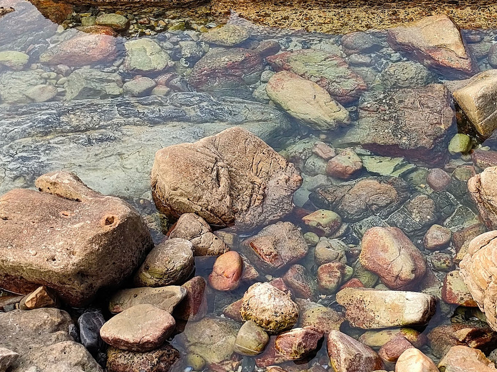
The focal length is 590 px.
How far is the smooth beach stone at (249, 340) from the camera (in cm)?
372.1
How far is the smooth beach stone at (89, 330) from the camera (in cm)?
363.7
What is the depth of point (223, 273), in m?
4.133
